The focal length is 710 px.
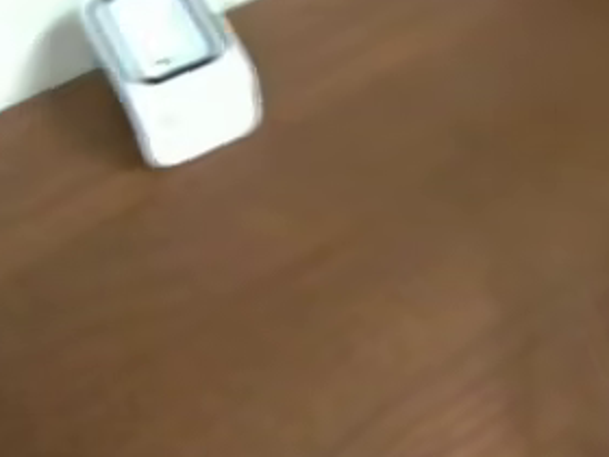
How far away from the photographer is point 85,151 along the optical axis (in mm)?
546

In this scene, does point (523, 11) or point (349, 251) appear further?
point (523, 11)

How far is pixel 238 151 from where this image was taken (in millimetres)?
548

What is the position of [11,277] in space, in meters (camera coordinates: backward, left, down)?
(-0.481, 0.201, 0.033)

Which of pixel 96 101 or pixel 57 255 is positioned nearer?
pixel 57 255

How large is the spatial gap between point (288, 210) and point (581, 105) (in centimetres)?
26.3

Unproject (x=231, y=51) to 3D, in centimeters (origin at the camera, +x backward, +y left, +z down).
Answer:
(-51.5, 5.4, -13.0)

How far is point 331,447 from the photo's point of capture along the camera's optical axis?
1.368ft

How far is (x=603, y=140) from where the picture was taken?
55.8 cm

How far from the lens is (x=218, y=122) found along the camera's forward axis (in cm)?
52.9

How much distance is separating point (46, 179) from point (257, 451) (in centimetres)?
26.3

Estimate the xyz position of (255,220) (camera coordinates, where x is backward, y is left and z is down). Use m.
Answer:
(-0.510, 0.036, -0.006)

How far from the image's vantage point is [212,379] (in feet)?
1.445

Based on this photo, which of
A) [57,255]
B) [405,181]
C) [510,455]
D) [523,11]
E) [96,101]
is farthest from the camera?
[523,11]

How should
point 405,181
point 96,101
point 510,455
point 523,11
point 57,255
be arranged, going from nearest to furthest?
point 510,455, point 57,255, point 405,181, point 96,101, point 523,11

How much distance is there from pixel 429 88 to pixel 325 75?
88 mm

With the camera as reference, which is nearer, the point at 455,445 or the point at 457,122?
the point at 455,445

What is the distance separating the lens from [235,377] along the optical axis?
1.448 ft

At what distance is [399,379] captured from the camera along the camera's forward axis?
442mm

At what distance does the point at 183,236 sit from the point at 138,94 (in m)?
0.104

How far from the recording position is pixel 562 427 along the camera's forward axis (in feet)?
1.394

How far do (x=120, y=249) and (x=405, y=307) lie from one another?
0.201 metres

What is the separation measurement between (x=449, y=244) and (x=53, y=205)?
28.8 cm
